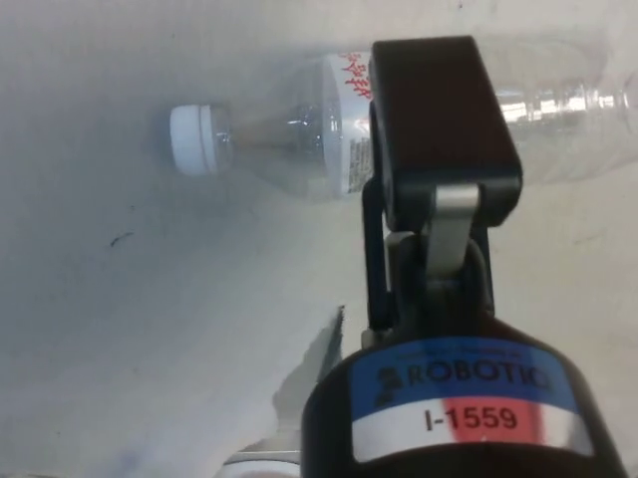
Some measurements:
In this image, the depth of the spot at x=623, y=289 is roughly 0.46 metres.
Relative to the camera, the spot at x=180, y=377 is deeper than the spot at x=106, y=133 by 0.14 metres.
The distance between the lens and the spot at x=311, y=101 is 0.31 metres.
